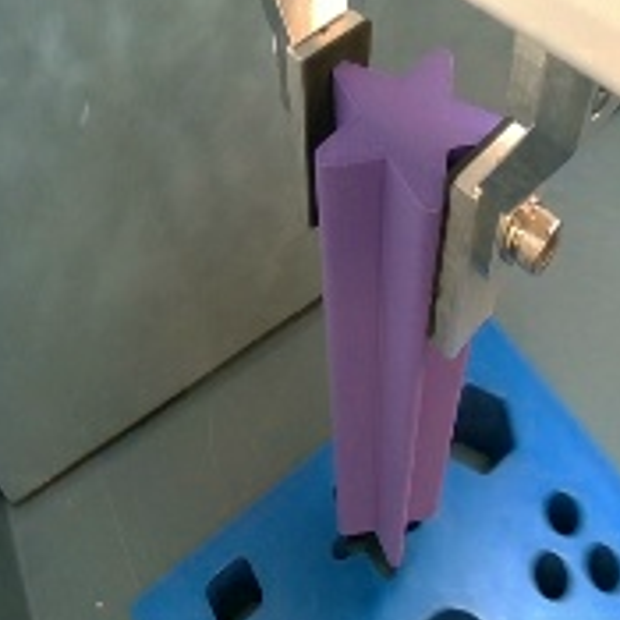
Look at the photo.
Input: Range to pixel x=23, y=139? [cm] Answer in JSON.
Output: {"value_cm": 33.2}
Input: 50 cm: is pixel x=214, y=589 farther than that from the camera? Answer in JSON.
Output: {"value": false}
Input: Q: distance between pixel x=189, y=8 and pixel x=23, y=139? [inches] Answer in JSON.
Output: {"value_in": 4.5}
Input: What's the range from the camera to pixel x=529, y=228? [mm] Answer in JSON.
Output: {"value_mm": 107}
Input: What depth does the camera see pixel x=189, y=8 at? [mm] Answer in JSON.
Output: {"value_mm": 359}
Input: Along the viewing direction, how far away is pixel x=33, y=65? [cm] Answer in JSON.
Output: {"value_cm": 33.2}
